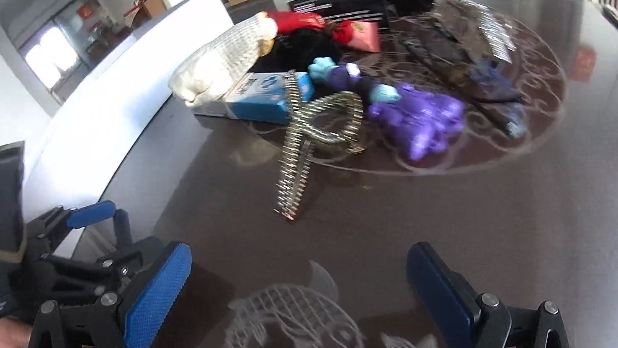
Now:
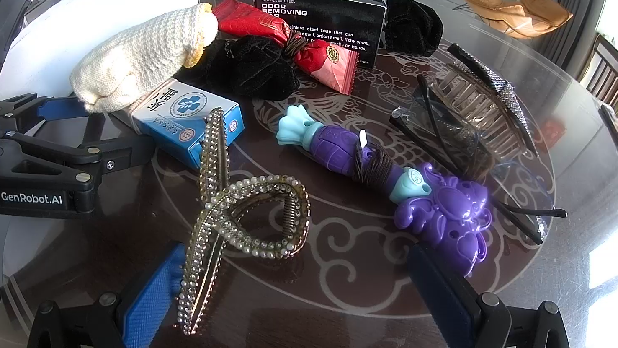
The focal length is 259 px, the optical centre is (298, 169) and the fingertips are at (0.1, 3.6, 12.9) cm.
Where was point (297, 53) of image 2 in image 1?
[333, 33]
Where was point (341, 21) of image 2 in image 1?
[356, 3]
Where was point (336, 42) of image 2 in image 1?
[358, 19]
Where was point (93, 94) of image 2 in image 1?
[192, 92]
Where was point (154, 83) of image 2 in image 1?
[240, 73]
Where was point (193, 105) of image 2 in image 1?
[272, 81]
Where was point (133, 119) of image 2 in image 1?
[227, 104]
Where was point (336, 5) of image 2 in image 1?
out of view
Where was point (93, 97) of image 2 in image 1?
[192, 94]
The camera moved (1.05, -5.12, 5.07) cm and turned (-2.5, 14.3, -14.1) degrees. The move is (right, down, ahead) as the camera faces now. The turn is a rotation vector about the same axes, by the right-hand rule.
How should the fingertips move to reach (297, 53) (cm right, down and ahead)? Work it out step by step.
Match in image 1: (333, 33)
Lens distortion: too large to triangulate
Depth ≈ 16.7 cm
Right of the camera ≈ 0.0 cm
Down from the camera ≈ -8.1 cm
From the fingertips = (right, down, depth) - fingertips = (0.0, -8.1, 16.7) - (0.1, 3.6, 12.9) = (-0.1, -11.7, 3.8) cm
Between the fingers? no
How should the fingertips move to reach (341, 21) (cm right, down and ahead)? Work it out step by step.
Match in image 1: (356, 3)
Lens distortion: too large to triangulate
Depth ≈ 16.6 cm
Right of the camera ≈ 3.2 cm
Down from the camera ≈ -10.9 cm
From the fingertips = (right, down, depth) - fingertips = (3.2, -10.9, 16.6) - (0.1, 3.6, 12.9) = (3.1, -14.5, 3.7) cm
Between the fingers? no
